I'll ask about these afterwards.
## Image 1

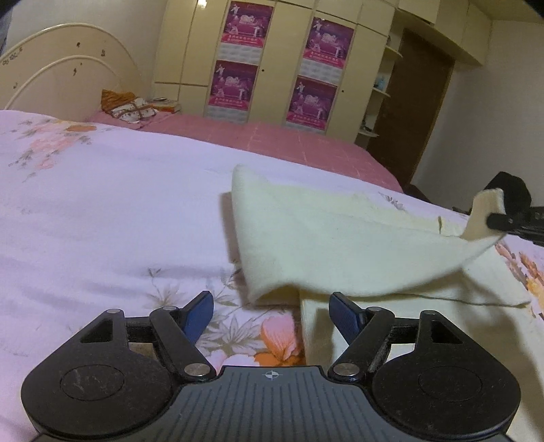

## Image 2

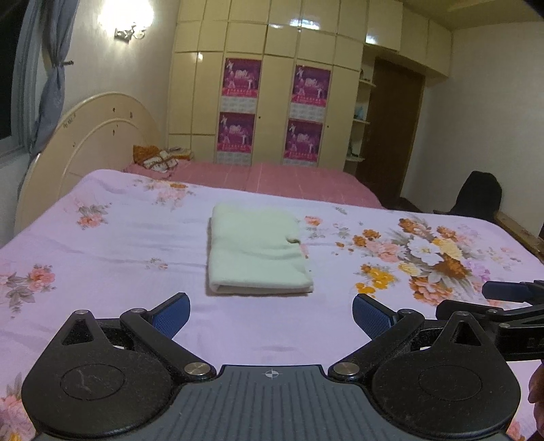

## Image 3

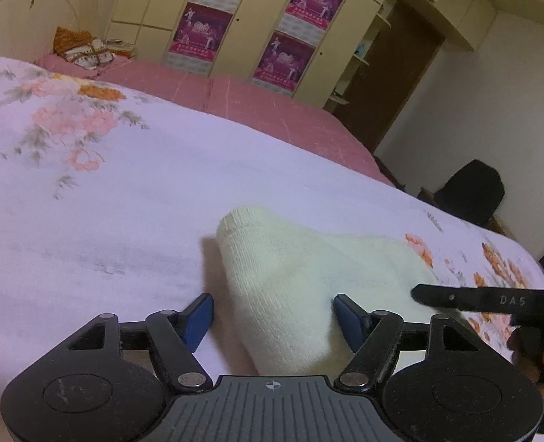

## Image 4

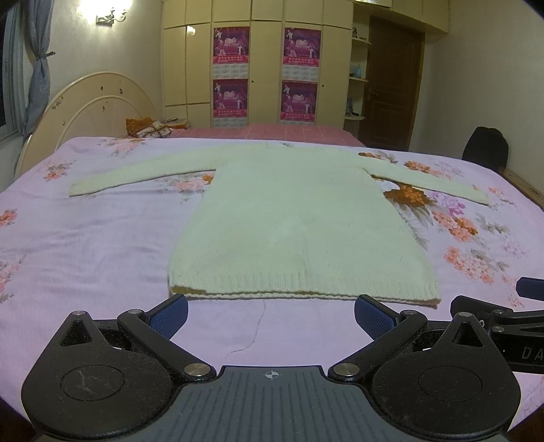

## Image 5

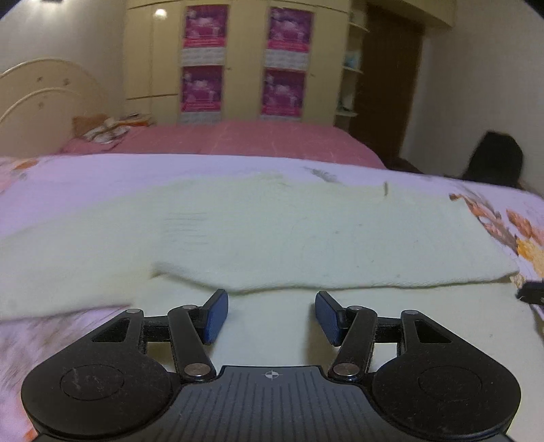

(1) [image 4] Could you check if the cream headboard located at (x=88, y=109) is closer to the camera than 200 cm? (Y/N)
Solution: Y
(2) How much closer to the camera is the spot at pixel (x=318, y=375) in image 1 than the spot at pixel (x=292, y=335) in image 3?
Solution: 6 cm
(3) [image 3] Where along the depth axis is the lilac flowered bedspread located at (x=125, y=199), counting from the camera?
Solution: 19 cm
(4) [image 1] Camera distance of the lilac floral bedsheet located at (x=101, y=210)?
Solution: 20 cm
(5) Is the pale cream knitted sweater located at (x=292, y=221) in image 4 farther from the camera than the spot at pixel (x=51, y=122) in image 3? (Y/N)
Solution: Y
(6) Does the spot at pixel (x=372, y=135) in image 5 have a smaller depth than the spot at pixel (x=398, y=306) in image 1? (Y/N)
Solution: N
